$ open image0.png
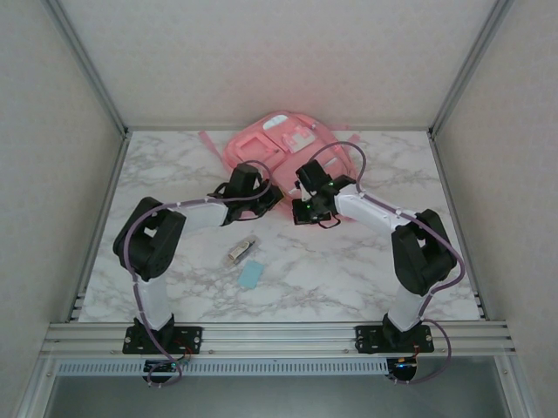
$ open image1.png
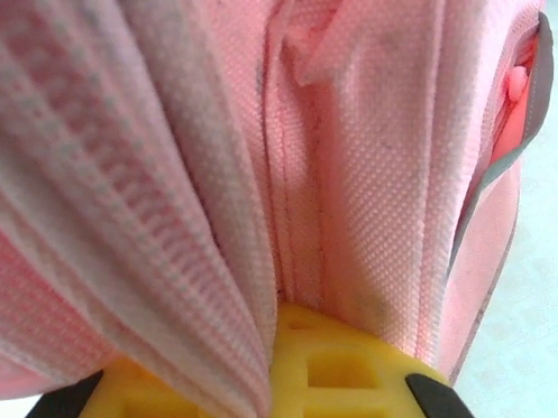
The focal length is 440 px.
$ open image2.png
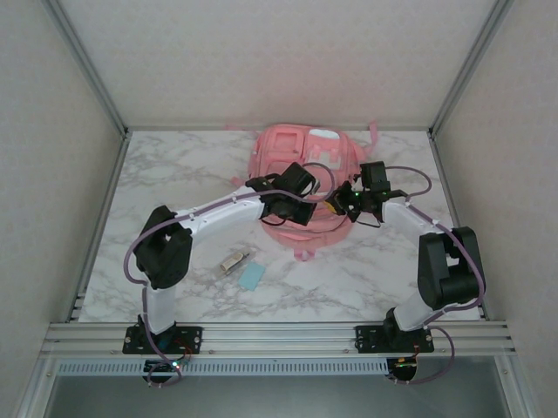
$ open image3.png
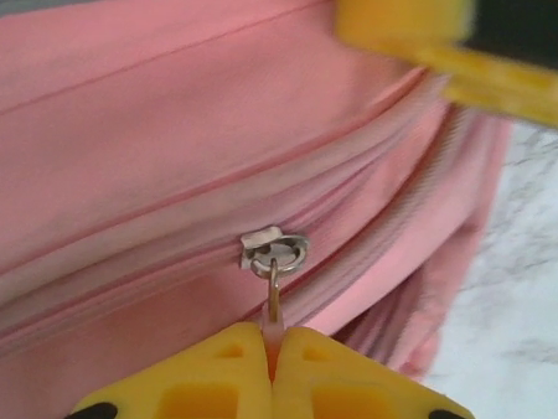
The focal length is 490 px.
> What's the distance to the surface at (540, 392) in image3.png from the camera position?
233 millimetres.
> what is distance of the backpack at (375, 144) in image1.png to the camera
67 millimetres.
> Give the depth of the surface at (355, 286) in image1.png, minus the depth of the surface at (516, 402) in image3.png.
-152 millimetres.
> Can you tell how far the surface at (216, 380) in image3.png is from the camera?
72 millimetres.
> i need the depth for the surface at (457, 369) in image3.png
221 millimetres.
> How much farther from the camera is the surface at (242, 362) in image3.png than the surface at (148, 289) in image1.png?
24 millimetres.
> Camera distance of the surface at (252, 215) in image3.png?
109 millimetres.
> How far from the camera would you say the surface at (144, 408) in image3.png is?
64 millimetres.
